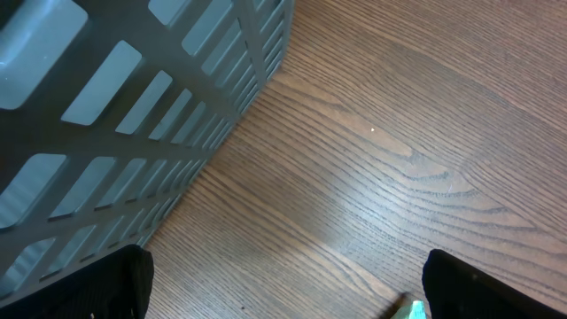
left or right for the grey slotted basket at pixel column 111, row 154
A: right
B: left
B
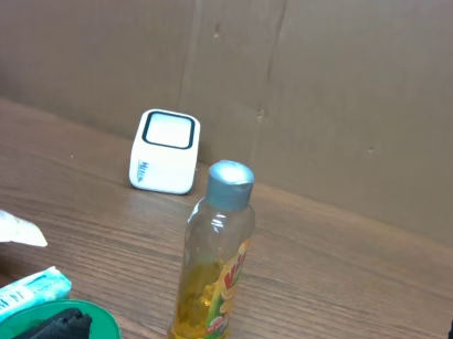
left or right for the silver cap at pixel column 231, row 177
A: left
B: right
A
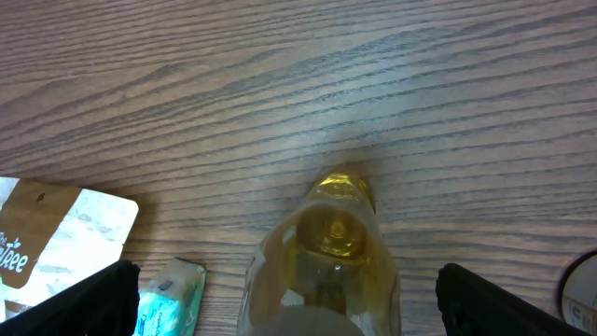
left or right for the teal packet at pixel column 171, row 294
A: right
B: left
B
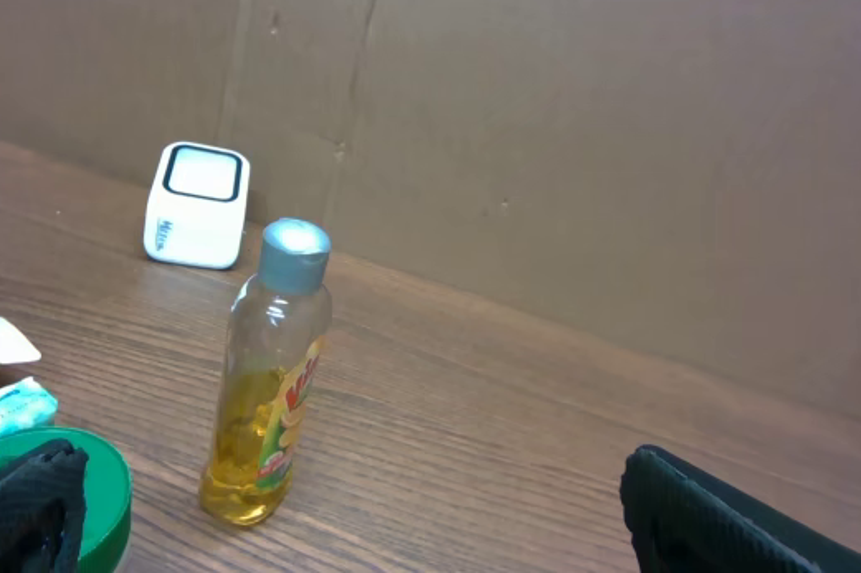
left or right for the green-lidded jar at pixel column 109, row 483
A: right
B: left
B
